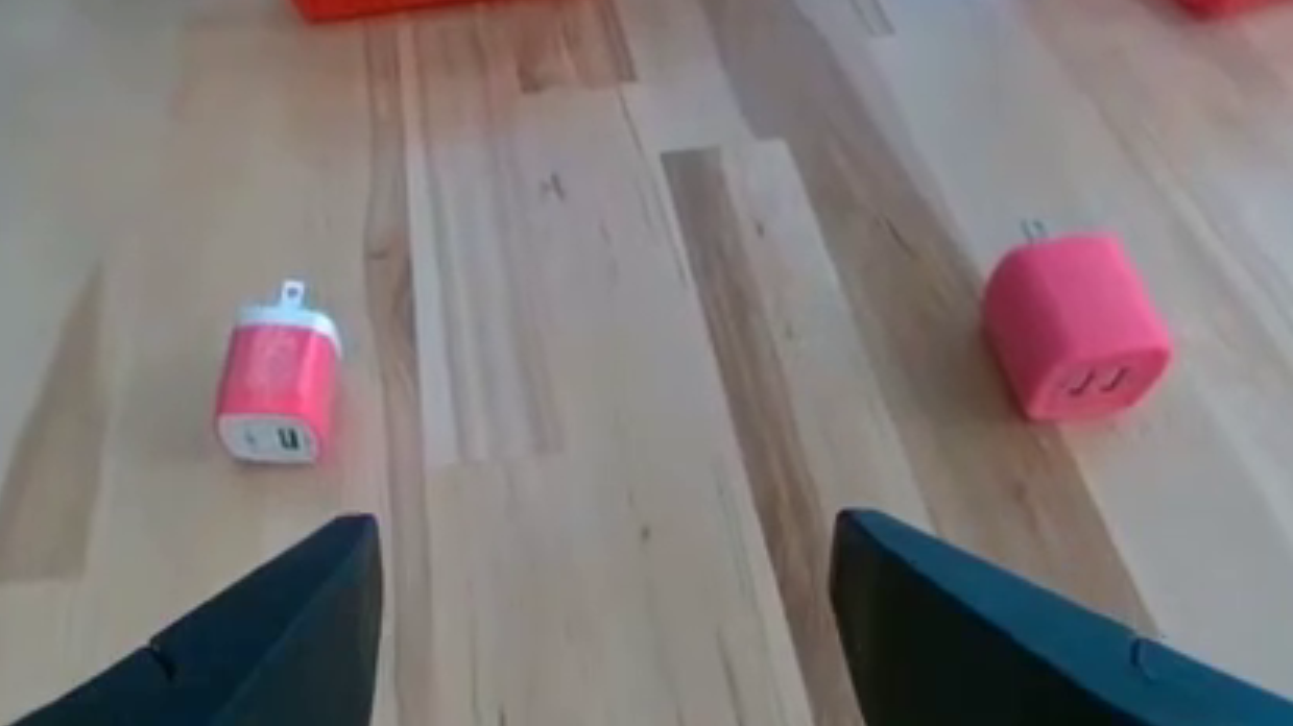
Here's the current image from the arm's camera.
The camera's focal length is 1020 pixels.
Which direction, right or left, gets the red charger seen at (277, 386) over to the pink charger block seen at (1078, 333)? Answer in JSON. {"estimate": "right"}
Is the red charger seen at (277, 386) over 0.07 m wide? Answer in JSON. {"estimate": false}
